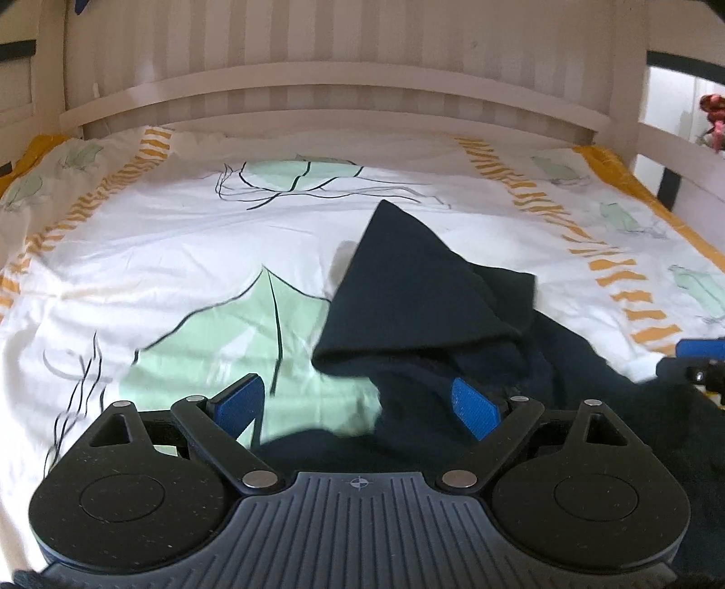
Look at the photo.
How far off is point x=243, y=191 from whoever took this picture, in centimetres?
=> About 49.0 centimetres.
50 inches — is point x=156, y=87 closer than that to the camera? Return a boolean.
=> True
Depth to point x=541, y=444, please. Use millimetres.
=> About 80 millimetres.
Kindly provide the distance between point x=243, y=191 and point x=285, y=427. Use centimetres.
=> About 41.7 centimetres.
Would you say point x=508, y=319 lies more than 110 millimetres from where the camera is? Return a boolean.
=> True
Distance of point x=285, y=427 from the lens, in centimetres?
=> About 18.5 centimetres.
